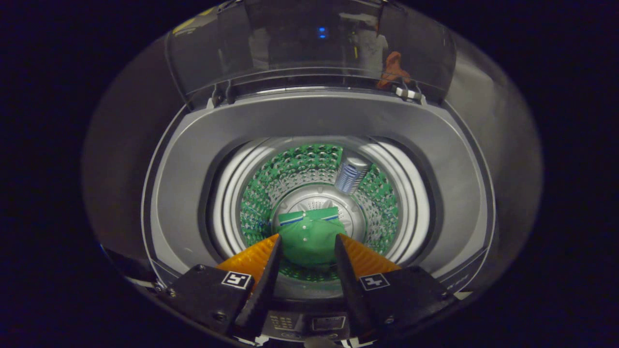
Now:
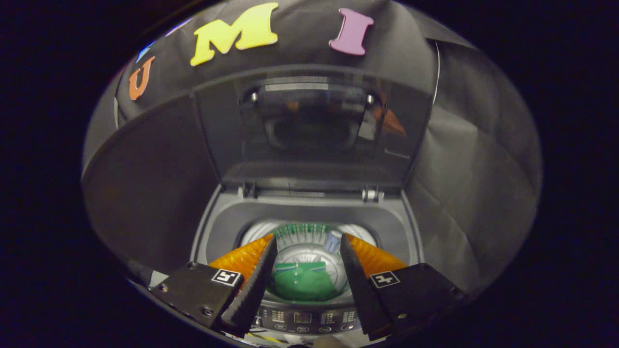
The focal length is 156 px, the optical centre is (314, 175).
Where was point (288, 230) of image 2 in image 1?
[284, 151]
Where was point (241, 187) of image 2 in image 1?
[211, 96]
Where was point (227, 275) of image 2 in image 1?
on the gripper
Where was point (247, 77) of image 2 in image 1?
out of view
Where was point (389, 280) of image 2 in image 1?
on the gripper
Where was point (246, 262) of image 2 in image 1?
on the gripper
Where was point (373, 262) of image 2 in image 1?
on the gripper
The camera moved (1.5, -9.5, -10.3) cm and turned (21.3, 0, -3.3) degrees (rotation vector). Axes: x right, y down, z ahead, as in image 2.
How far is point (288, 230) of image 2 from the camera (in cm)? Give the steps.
Same point in image 1: (284, 151)
Lens distortion: too large to triangulate
Estimated depth ≈ 30.6 cm
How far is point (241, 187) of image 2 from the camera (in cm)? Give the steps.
Same point in image 1: (211, 96)
Lens distortion: too large to triangulate
Estimated depth ≈ 29.0 cm
